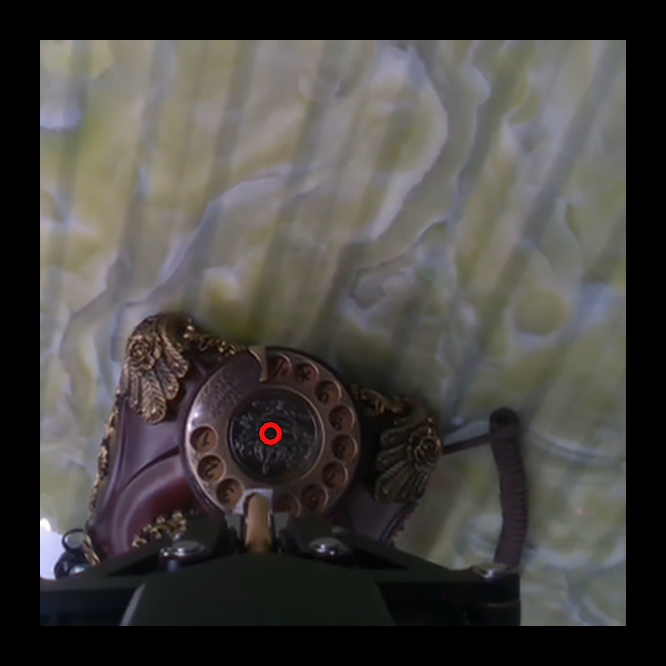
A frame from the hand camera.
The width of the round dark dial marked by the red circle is 4.2 cm.
